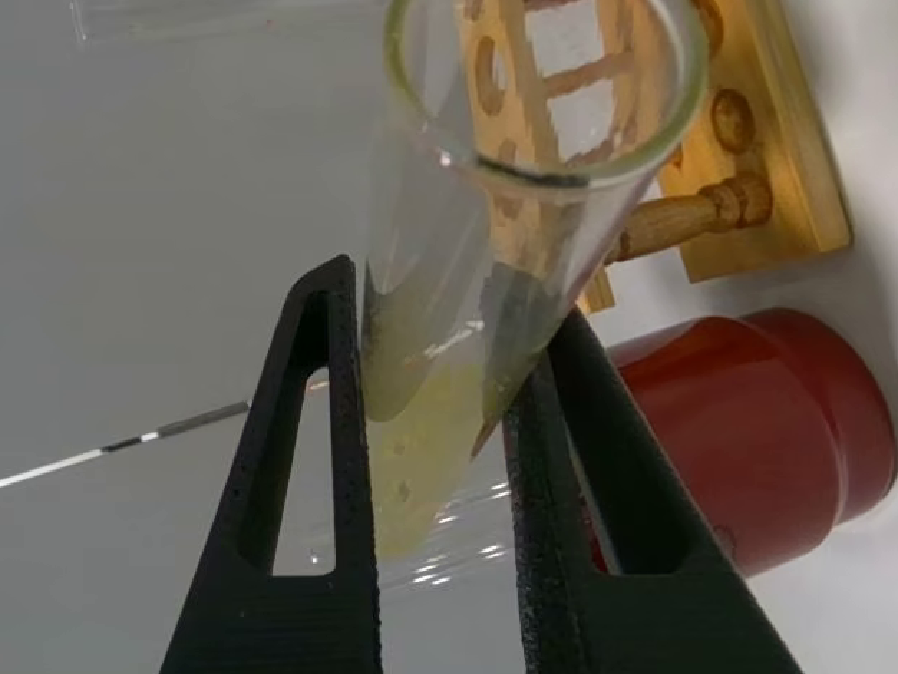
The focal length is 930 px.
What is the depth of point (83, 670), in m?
0.417
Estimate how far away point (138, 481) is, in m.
0.426
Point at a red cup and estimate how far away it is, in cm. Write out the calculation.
Pixel: (756, 396)
Endpoints: (714, 317), (831, 527)
Size in pixels = √((831 − 714)² + (527 − 317)²) = 240 px
Actual size ≈ 6.8 cm
Depth = focal length × actual size / size in pixels = 930 × 6.8 / 240 = 26.4 cm
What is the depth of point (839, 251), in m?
0.266
